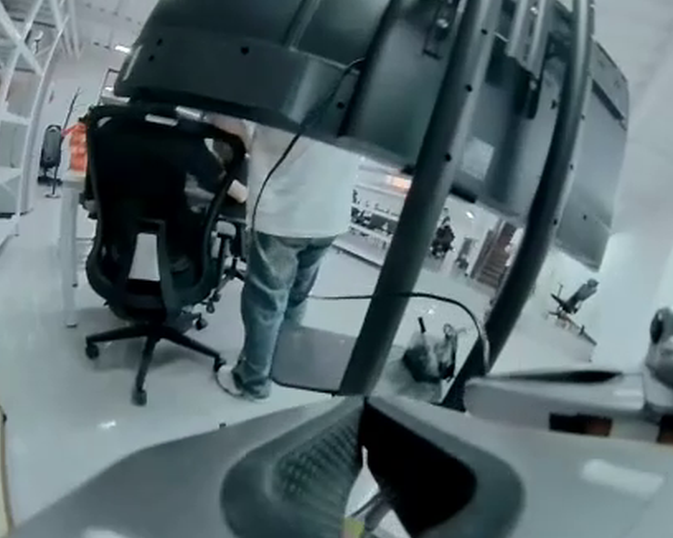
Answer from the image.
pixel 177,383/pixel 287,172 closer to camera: Pixel 287,172
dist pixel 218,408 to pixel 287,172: 0.950 m
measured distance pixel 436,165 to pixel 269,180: 0.594 m
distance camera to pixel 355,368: 0.332 m
